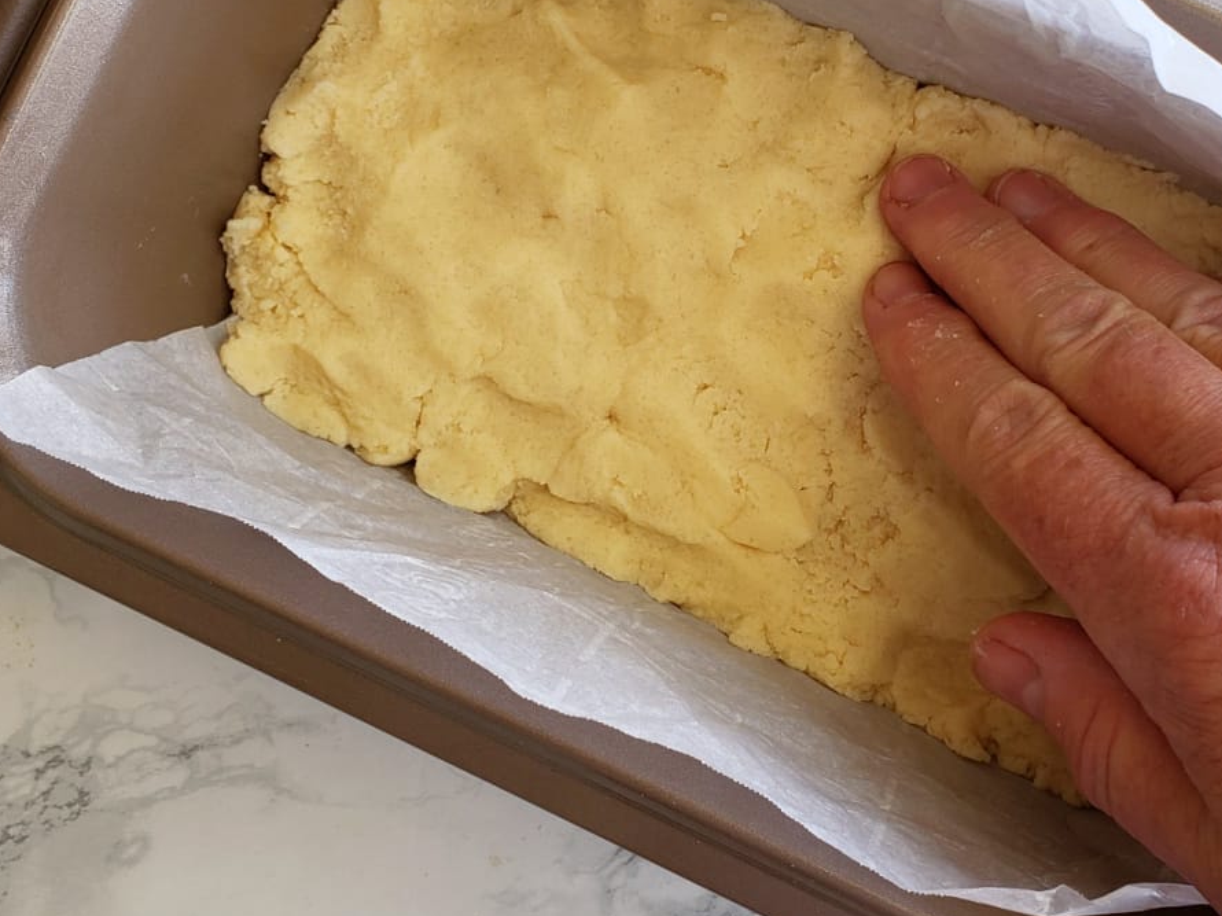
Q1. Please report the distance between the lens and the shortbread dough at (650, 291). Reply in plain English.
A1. Relative to the camera, the shortbread dough at (650, 291) sits at a depth of 15.0 inches.

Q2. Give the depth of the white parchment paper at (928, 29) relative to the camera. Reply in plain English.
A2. The camera is separated from the white parchment paper at (928, 29) by 14.7 inches.

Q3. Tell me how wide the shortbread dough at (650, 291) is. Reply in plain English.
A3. The real-world width of the shortbread dough at (650, 291) is close to 4.3 inches.

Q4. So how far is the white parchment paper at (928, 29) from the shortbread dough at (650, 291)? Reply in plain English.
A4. The estimated distance from the shortbread dough at (650, 291) to the white parchment paper at (928, 29) is 2.8 inches.

